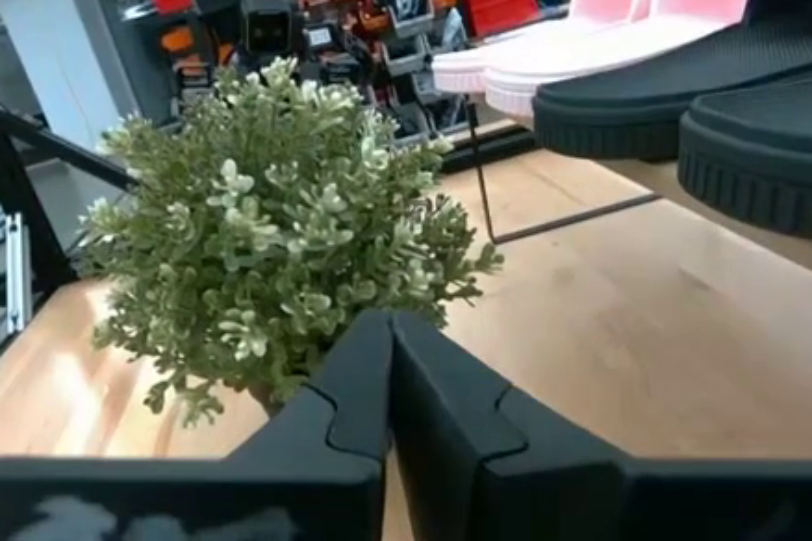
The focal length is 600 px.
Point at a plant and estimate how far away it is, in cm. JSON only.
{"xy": [282, 230], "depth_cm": 23.9}
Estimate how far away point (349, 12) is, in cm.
217.9
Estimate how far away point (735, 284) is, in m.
0.40
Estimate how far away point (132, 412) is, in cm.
45.9
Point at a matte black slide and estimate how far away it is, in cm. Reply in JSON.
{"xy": [798, 150], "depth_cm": 15.0}
